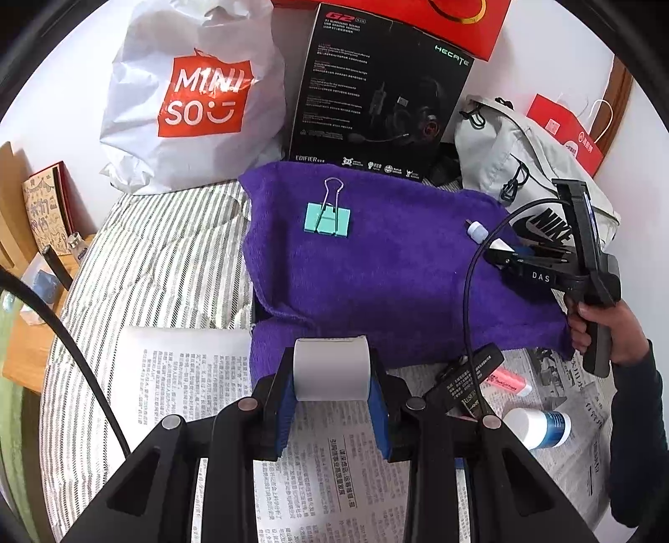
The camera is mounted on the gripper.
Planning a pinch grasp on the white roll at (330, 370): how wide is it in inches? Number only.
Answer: 1.2
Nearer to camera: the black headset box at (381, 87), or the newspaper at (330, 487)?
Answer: newspaper
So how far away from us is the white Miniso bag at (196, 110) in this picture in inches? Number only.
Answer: 6.6
